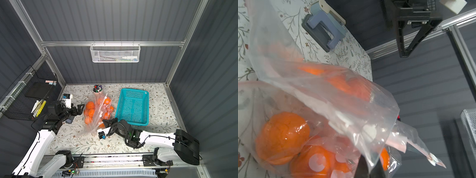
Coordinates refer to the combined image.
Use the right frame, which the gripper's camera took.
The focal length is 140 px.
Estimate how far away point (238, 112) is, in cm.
20.1
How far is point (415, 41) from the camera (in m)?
0.225
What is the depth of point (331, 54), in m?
0.462
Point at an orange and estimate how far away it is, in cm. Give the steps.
Location: (283, 133)
Endpoints: (263, 125), (300, 151)
Size in the image = sqrt((300 - 263)**2 + (151 - 125)**2) = 45 px
True size ~ 6.2 cm
Distance = focal length * true size / size in the image = 140 * 6.2 / 45 = 19.3 cm
